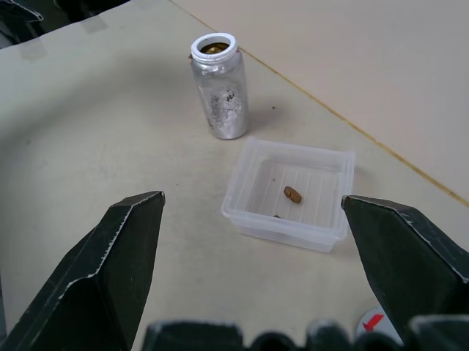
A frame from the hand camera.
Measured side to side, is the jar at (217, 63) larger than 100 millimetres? no
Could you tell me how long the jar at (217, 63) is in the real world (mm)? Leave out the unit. 115
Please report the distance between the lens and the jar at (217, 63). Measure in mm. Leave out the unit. 272
